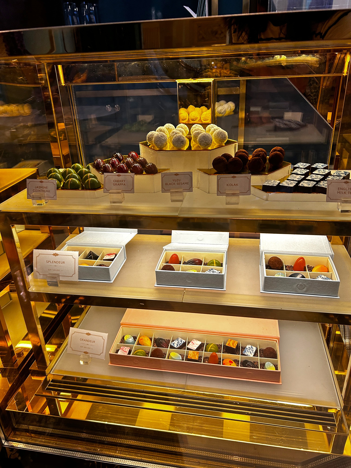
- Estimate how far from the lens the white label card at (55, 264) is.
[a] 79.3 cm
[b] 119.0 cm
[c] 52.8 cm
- a
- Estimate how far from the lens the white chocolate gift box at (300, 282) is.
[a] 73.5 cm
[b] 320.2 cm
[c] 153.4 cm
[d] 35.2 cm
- a
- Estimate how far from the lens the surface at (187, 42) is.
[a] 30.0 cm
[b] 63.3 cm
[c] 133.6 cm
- b
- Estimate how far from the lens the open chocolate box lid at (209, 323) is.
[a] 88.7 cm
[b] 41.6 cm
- a
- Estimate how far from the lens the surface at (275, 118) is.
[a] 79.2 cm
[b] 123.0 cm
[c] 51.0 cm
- a
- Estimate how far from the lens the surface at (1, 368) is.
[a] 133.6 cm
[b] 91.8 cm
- b
